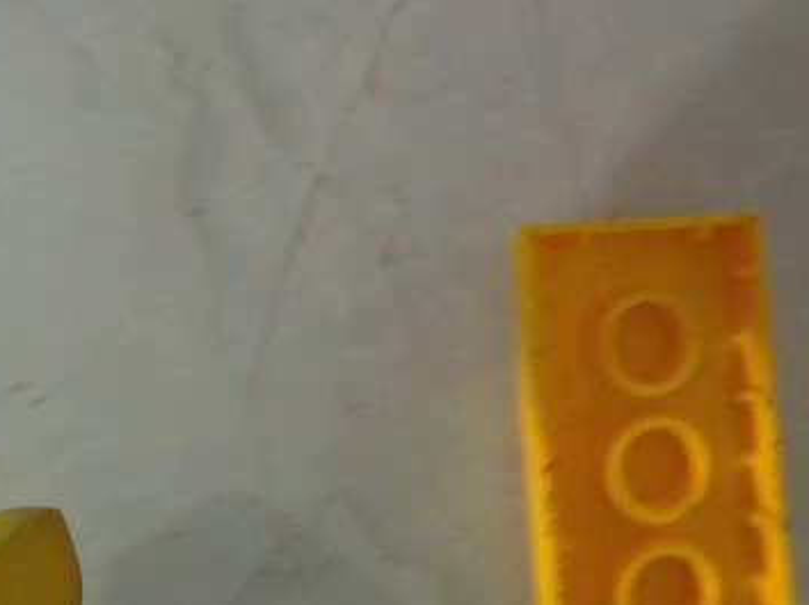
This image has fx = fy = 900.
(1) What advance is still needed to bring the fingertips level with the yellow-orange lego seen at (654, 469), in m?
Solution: 0.020 meters from the fingertips.
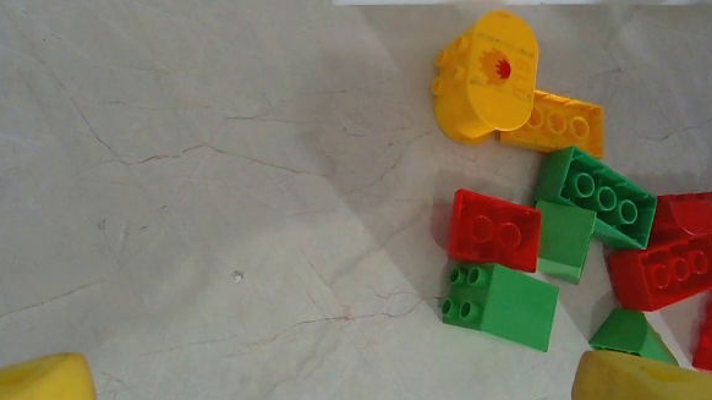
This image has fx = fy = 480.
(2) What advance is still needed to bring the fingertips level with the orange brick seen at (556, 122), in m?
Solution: 0.193 meters from the fingertips.
